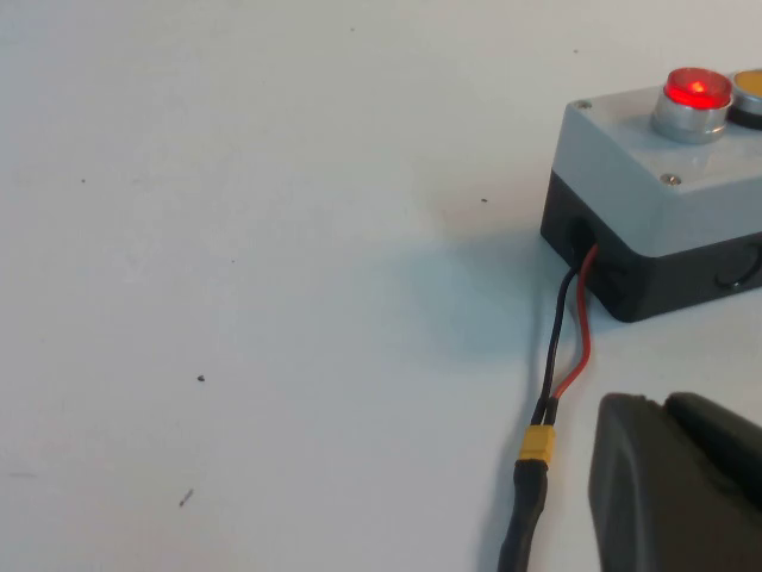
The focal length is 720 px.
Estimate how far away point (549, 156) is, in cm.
39.8
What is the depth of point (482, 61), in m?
0.485
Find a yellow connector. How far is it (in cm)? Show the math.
Position in the image: (537, 447)
Opposite edges: (522, 440), (554, 446)
Apparent size = √((554 − 522)² + (446 − 440)²) = 33 px
True size ≈ 1.1 cm
Depth = focal length × true size / apparent size = 720 × 1.1 / 33 = 24.0 cm
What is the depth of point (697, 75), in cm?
27.4
